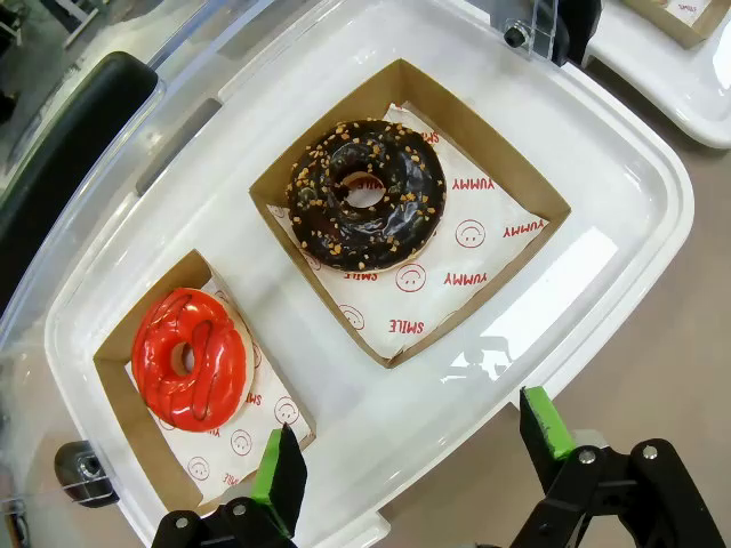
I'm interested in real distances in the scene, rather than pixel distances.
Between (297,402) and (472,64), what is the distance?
241 millimetres

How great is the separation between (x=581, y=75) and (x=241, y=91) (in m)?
0.240

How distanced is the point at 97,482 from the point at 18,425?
0.192 m

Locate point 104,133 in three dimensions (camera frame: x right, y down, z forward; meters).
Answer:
(-0.053, -0.030, 0.070)

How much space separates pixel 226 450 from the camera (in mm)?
247

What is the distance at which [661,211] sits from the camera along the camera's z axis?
0.202m

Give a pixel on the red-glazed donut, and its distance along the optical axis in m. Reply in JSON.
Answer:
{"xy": [189, 357], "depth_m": 0.258}

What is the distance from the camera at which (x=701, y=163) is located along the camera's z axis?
0.211 metres

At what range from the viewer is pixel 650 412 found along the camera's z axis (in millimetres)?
205

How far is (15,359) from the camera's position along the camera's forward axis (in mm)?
329

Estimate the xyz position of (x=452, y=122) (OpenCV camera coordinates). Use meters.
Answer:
(0.053, -0.095, 0.234)

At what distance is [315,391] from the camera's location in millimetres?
239

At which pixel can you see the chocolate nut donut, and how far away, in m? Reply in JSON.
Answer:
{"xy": [366, 194], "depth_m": 0.236}

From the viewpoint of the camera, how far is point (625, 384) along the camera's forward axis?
21.1 centimetres

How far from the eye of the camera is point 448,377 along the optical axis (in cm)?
22.3

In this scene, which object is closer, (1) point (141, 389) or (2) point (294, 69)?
(1) point (141, 389)

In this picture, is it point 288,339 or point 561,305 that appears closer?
point 561,305

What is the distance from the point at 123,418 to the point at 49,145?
0.828 ft
